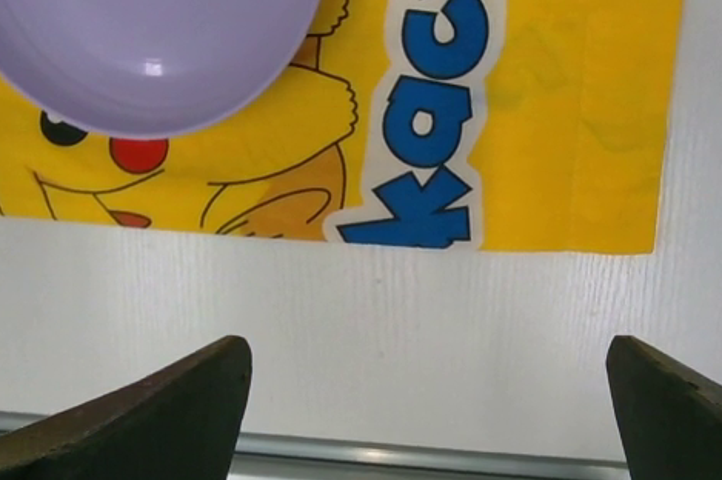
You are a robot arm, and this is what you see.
Is the yellow cloth at [470, 100] on the gripper's line, within 0.037 m? Write 1 for yes and 0 for no.

0

how much distance between gripper fingers and the plate at [142, 10]

0.268 m

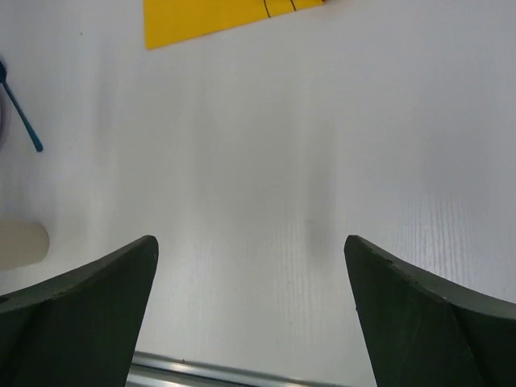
how much distance between gripper fingers and the yellow cloth at [172, 20]

0.404 m

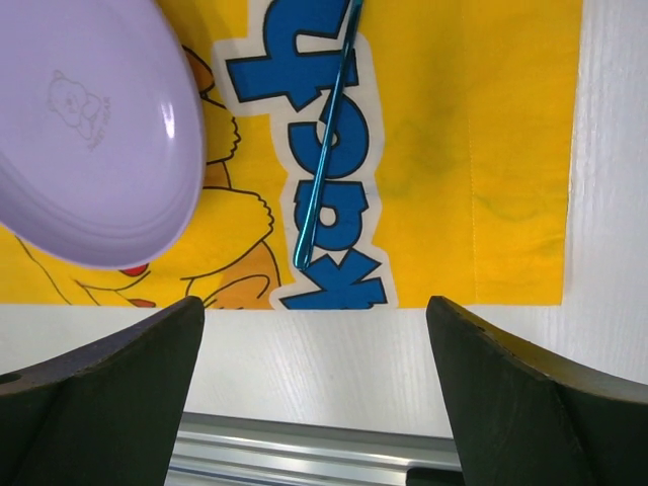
how much distance between gripper fingers and the plate at [102, 132]

0.184 m

